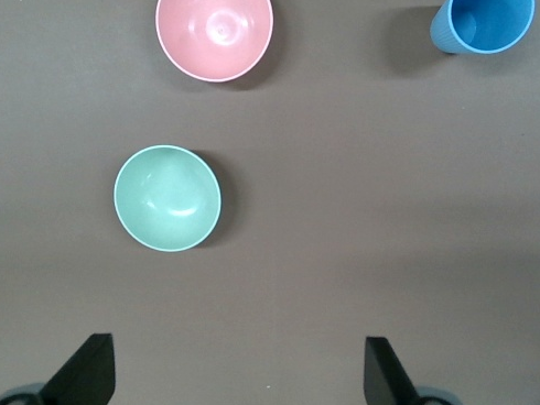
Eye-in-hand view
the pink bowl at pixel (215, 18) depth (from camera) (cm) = 52.4
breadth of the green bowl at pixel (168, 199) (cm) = 13.8
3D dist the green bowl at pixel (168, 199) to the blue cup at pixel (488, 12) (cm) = 45.6
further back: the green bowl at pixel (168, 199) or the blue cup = green bowl
